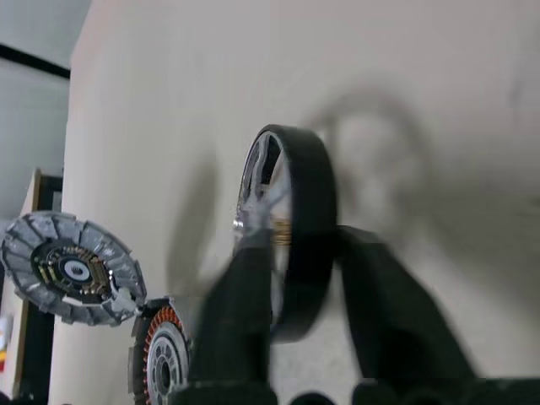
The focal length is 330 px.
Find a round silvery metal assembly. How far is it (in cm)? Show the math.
Pixel: (288, 186)
Edge pixels: (275, 336), (293, 127)
Span in pixels = √((293 - 275)² + (336 - 127)²) = 210 px
Real span ≈ 6.9 cm
Distance = focal length · real span / span in pixels = 330 · 6.9 / 210 = 10.8 cm
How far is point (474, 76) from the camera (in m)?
0.11
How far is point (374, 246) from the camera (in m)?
0.08
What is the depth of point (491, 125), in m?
0.11
